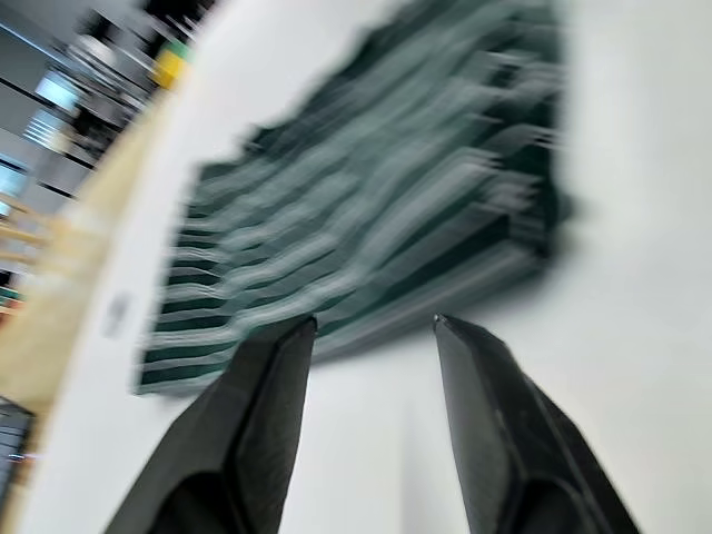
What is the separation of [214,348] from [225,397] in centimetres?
20.0

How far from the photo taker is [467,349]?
7.2 centimetres

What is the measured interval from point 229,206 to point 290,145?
0.079 meters

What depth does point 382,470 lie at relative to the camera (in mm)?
137

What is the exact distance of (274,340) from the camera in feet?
0.240

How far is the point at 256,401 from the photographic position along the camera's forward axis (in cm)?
6.0

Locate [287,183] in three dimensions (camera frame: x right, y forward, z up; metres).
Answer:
(-0.061, 0.266, 0.086)

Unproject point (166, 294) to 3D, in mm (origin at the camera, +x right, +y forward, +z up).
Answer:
(-169, 286, -3)

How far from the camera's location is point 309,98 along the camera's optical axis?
0.292 m

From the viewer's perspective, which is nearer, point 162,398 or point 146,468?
point 146,468

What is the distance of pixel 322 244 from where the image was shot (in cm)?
21.3

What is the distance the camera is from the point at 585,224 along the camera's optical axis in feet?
0.413

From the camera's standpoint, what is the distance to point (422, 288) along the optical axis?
0.143 m

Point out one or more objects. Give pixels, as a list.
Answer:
- shirt (378, 234)

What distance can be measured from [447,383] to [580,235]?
83 millimetres

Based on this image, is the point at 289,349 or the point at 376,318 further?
the point at 376,318
